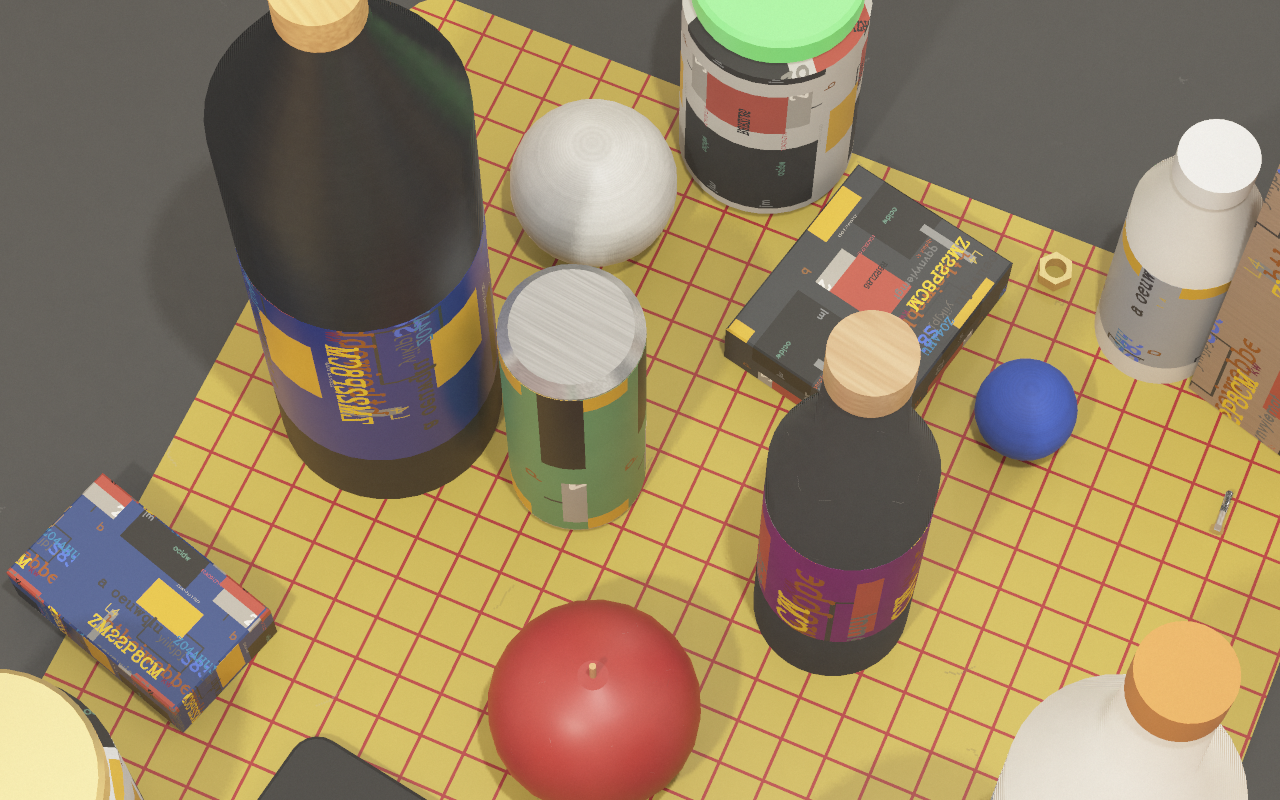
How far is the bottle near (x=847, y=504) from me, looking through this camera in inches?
Roughly 40.0 inches

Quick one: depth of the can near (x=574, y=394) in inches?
Roughly 41.8 inches

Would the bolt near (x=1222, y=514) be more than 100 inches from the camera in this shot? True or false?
False

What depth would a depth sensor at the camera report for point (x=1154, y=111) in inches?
Roughly 49.5 inches

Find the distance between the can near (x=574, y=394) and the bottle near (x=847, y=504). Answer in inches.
Roughly 4.3 inches

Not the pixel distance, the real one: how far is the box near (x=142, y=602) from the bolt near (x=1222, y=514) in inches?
Roughly 16.4 inches

